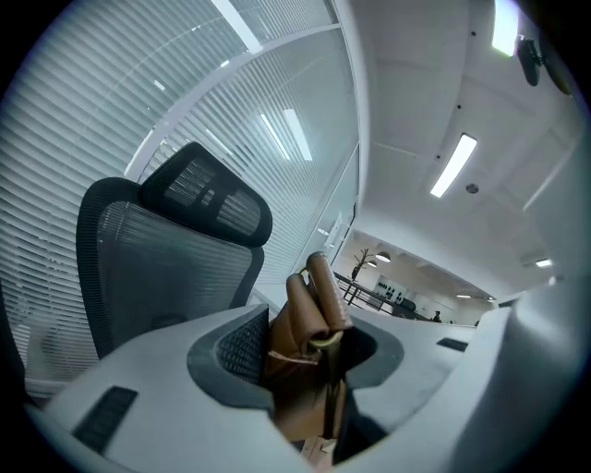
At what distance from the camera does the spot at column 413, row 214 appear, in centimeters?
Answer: Somewhere near 278.0 centimeters.
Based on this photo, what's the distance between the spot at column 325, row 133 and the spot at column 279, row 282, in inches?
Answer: Looks like 43.0 inches.
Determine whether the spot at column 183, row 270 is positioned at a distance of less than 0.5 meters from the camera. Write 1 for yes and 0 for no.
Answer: 1
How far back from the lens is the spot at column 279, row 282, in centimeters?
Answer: Close to 104.3 centimeters.
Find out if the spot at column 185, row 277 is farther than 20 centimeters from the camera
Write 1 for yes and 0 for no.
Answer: 1
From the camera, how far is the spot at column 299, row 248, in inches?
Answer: Close to 43.6 inches.
